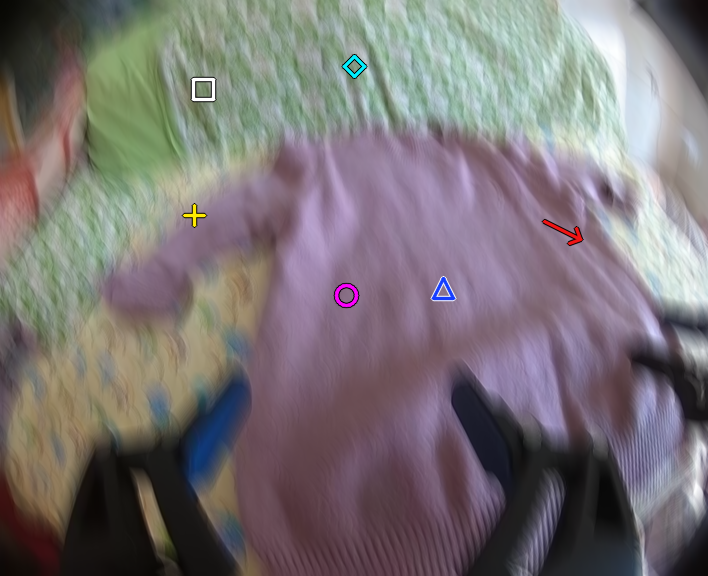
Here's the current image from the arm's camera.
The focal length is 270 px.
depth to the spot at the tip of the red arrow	0.25 m
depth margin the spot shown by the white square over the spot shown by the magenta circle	0.08 m
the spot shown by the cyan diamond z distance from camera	0.35 m
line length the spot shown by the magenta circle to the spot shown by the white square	0.45 m
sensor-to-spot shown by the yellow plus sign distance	0.34 m
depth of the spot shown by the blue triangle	0.25 m
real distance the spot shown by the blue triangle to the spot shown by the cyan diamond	0.42 m
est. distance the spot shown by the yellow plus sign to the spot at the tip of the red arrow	0.53 m
